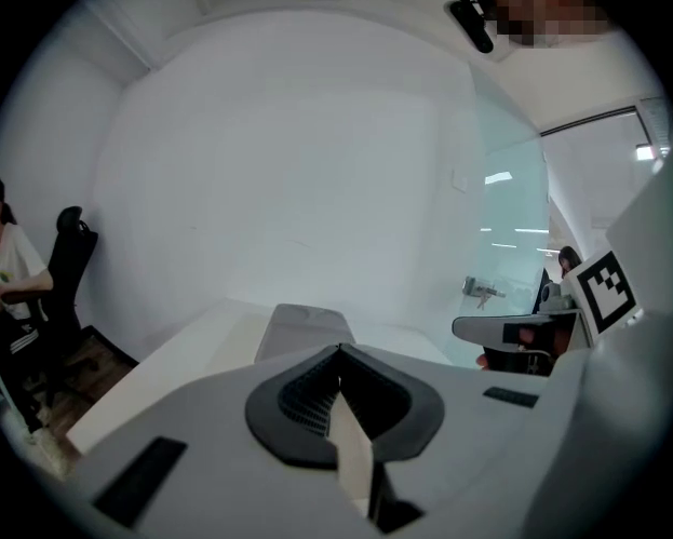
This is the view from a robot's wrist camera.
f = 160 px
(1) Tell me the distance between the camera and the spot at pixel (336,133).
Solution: Roughly 19.3 inches.
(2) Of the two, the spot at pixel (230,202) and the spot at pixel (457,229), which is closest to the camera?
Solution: The spot at pixel (230,202).
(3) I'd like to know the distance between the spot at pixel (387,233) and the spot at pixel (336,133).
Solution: Roughly 16.5 inches.
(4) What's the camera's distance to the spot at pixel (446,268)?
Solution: Roughly 24.6 inches.
